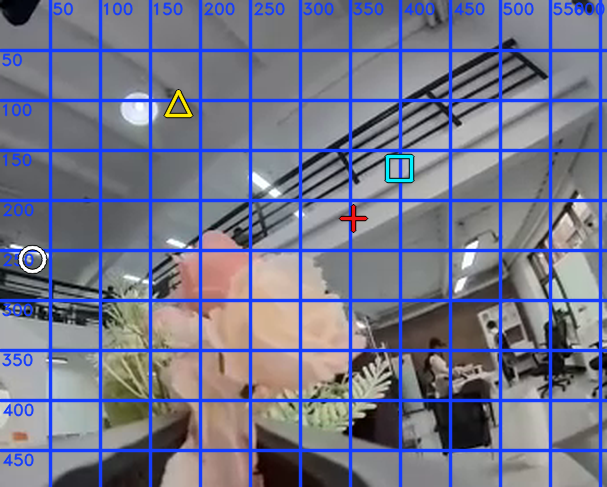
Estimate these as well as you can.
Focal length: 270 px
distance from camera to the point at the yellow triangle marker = 16 ft
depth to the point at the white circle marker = 18 ft
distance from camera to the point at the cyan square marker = 9 ft
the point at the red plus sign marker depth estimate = 10 ft
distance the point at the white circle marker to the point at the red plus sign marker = 29 ft
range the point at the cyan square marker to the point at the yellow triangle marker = 14 ft
